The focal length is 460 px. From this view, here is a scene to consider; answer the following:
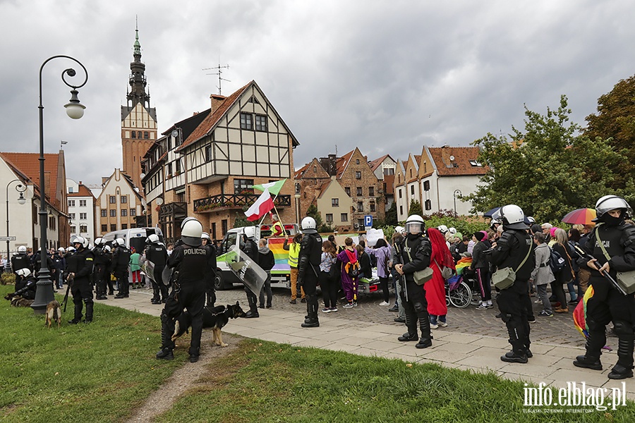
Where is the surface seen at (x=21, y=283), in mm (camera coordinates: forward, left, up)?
(16391, 10508, -2543)

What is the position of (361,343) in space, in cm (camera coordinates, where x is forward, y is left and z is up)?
(718, -69, -206)

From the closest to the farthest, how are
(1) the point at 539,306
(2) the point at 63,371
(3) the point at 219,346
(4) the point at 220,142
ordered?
(2) the point at 63,371, (3) the point at 219,346, (1) the point at 539,306, (4) the point at 220,142

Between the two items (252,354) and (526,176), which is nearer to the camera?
(252,354)

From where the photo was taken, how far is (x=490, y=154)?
24.8 metres

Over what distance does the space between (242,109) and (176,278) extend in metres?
30.6

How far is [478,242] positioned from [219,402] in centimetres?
708

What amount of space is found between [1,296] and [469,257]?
17.0m

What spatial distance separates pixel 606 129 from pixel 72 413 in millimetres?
31135

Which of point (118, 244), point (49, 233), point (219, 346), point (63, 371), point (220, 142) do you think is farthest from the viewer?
point (49, 233)

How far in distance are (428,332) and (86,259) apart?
7635mm

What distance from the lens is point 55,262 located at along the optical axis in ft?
69.8

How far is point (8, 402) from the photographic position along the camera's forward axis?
17.3ft

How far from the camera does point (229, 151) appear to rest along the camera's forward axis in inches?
1387

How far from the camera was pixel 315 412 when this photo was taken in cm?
442

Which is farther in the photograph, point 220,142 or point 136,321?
point 220,142

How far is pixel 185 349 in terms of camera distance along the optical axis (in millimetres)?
7531

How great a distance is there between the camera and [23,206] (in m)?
40.2

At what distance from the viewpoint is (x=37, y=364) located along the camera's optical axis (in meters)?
6.88

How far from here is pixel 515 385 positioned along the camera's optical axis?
4.57m

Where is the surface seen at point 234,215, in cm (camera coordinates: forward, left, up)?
(3522, 632, -30)

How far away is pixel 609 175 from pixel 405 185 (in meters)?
37.2

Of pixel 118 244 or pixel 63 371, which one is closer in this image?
pixel 63 371
